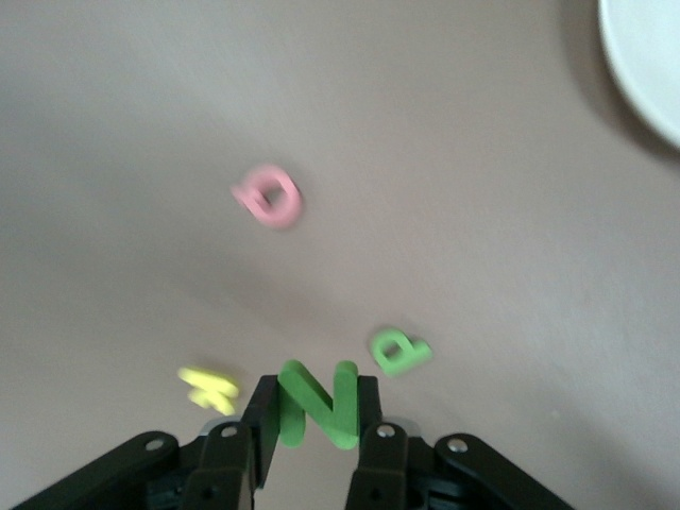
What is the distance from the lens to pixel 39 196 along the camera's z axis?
272mm

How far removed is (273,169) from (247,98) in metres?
0.048

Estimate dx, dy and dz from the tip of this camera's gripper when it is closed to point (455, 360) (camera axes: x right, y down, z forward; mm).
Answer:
(80, 0, 91)

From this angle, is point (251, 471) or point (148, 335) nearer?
point (251, 471)

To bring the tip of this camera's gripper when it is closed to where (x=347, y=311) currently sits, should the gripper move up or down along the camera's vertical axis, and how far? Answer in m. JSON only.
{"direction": "up", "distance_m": 0.029}

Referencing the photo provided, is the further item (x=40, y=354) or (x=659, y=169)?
(x=40, y=354)

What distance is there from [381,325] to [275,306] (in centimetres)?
6.8

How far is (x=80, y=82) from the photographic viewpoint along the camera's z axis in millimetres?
265

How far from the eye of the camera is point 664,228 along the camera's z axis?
240mm

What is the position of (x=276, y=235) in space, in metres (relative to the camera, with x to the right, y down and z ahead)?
(-0.042, -0.015, 0.259)

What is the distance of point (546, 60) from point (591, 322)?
6.24 inches

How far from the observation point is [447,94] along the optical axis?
9.69 inches

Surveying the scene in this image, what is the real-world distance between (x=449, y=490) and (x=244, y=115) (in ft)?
0.759

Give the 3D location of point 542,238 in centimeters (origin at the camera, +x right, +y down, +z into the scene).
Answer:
(12.0, -1.3, 24.6)

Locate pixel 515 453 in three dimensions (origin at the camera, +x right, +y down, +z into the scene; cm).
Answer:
(10.7, 12.1, 25.5)

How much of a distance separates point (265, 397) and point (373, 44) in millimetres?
212

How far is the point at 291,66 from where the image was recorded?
9.95 inches

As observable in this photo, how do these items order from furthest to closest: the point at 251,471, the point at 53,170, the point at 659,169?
1. the point at 53,170
2. the point at 659,169
3. the point at 251,471

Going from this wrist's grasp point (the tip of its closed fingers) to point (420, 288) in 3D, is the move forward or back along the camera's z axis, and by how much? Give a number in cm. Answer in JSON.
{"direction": "forward", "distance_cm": 9.0}

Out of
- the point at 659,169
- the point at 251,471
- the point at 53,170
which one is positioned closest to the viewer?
the point at 251,471

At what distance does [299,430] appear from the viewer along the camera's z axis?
156mm

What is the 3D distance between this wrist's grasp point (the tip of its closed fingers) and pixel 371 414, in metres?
0.042

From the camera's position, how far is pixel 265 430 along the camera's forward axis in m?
0.130

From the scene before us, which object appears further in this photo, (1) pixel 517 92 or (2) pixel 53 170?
(2) pixel 53 170

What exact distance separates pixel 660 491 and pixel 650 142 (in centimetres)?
20.9

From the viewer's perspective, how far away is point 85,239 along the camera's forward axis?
0.271 meters

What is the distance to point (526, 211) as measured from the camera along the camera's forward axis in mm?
246
